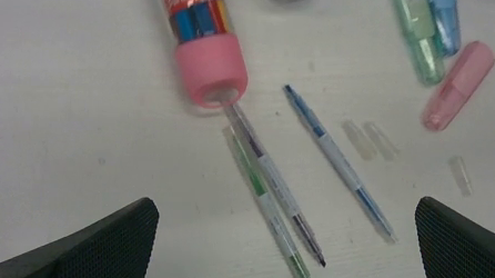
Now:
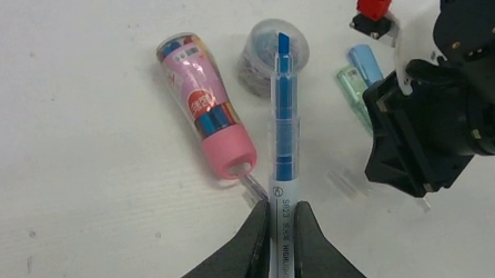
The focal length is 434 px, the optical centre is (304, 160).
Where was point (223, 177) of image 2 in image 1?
[198, 102]
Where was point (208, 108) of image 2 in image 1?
[188, 3]
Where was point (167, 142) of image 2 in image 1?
[134, 41]
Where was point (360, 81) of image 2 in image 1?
[421, 3]
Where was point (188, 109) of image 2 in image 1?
out of view
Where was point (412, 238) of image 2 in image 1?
hidden
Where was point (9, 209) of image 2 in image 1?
out of view
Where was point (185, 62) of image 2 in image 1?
out of view
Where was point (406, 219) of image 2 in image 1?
hidden
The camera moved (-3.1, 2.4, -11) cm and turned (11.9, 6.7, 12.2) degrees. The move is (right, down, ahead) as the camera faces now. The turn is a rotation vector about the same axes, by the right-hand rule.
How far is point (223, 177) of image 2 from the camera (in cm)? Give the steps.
In image 1: (198, 102)
Lens distortion: small
With the camera's turn undone = (198, 102) rotated by (-11.9, -6.7, -12.2) degrees = (142, 222)
Shift in x = 142 − 223 = -81 px
Pixels from centre = 142 − 304 = -162 px
Depth = (focal length × move right − pixels from centre × move ahead) ÷ shift = (434 × (-3.1) − (-162) × (-11)) ÷ (-81) = (-1345.4 − 1782) ÷ (-81) = -3127.4 ÷ (-81) = 38.6 cm
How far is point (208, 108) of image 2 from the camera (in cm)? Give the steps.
In image 1: (188, 3)
Lens distortion: small
With the camera's turn undone = (188, 3) rotated by (-11.9, -6.7, -12.2) degrees = (117, 127)
Shift in x = 117 − 208 = -91 px
Pixels from centre = 117 − 304 = -187 px
Depth = (focal length × move right − pixels from centre × move ahead) ÷ shift = (434 × (-3.1) − (-187) × (-11)) ÷ (-91) = (-1345.4 − 2057) ÷ (-91) = -3402.4 ÷ (-91) = 37.4 cm
